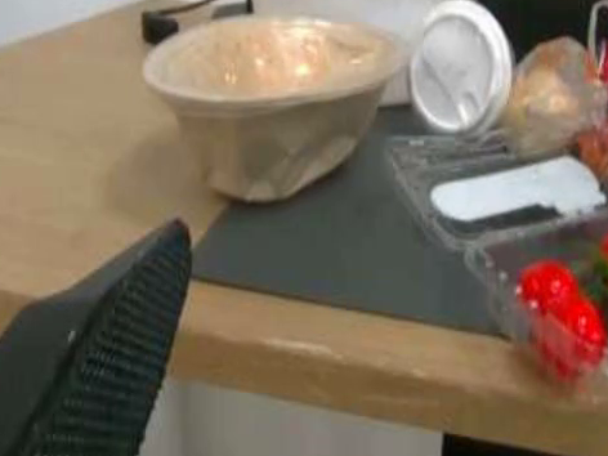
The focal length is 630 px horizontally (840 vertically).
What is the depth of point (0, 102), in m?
0.49
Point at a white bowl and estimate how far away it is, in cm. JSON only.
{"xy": [287, 67], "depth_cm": 46.5}
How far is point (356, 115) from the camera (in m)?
0.40
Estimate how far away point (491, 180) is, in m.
0.39
